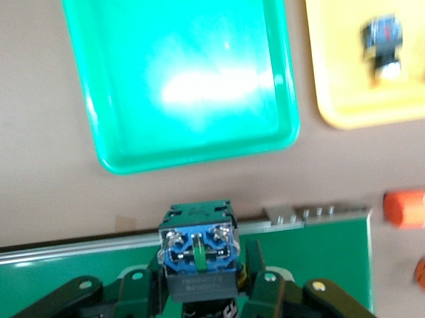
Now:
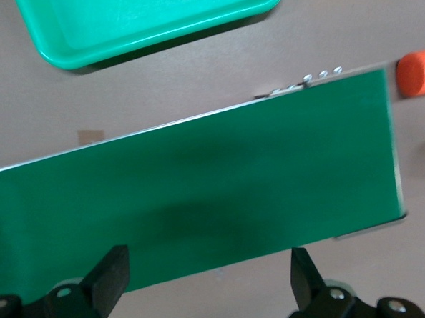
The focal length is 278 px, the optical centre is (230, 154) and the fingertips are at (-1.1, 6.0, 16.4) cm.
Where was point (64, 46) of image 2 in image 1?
[118, 153]
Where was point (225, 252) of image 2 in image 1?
out of view
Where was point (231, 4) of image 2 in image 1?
[254, 139]
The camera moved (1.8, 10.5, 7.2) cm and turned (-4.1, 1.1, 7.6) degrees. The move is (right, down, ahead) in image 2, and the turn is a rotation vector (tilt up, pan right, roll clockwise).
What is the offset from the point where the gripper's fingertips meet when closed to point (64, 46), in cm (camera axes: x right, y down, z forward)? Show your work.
Match in image 1: (118, 153)
Lens distortion: small
Corrected for the turn = (118, 153) rotated by (4.1, -1.1, -7.6) degrees = (111, 148)
Parallax in y = 148 - 46 = 102 px
Pixels from centre = 148 - 154 = -6 px
Depth = (focal length * move down - pixels from centre * move ahead) / parallax = (278 * 10.5 - (-6) * 7.2) / 102 = (2919 - (-43.2)) / 102 = 2962.2 / 102 = 29.0 cm
Right of the camera: about -17.6 cm
Down from the camera: about -11.4 cm
Offset = (right, down, depth) - fingertips = (-17.6, -11.4, 29.0) - (-1.1, 6.0, 16.4) = (-16.5, -17.4, 12.6) cm
If I closed now, would that point be between the fingertips? no
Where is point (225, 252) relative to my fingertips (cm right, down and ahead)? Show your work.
Match in image 1: out of view, so can't triangulate
Estimated depth: about 27.0 cm
Right of the camera = (x - centre x) * depth / focal length = (225 - 230) * 27.0 / 278 = -0.5 cm
Down from the camera = (y - centre y) * depth / focal length = (252 - 154) * 27.0 / 278 = 9.5 cm
Offset = (right, down, depth) - fingertips = (-0.5, 9.5, 27.0) - (-1.1, 6.0, 16.4) = (0.6, 3.5, 10.6) cm
If I closed now, would that point be between the fingertips? no
